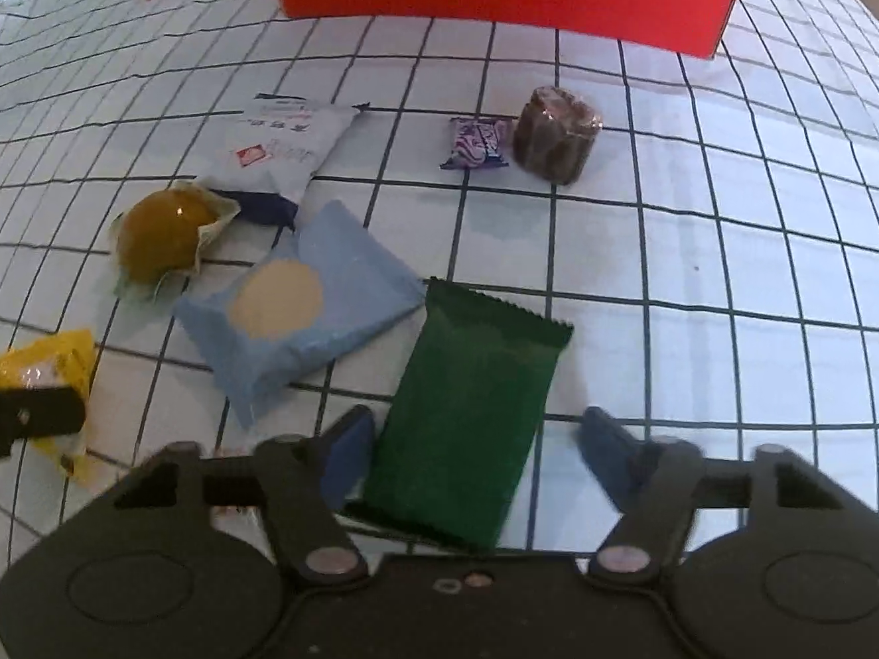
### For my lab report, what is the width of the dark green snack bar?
4.3 centimetres

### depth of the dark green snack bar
14.1 centimetres

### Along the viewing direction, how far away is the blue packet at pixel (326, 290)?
17.3 centimetres

